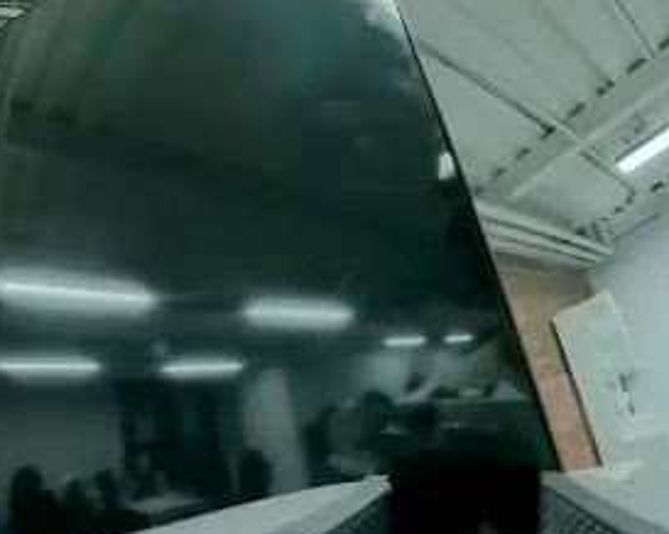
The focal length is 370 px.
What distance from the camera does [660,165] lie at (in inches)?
90.69

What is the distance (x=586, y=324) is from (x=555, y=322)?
27.9 cm

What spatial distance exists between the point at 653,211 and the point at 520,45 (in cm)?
246.4

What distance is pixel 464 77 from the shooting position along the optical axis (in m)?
1.708

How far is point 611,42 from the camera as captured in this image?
1.458 meters

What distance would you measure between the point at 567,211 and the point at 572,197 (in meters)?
0.230

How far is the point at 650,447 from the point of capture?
5.525 ft

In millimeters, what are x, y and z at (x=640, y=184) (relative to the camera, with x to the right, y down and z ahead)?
(2713, -832, 2563)

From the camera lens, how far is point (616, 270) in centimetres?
308.1

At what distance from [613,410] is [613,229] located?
78.07 inches

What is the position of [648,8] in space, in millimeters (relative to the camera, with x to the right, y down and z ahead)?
(1479, -1427, 1240)

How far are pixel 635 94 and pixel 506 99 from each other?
2.608ft

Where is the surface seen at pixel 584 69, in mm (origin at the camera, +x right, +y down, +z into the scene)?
(1324, -1180, 1641)

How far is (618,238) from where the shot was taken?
10.148 feet

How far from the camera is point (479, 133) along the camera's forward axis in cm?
206.1

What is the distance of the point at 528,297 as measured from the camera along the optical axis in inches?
103.70

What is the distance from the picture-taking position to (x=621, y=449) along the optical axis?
1878 mm
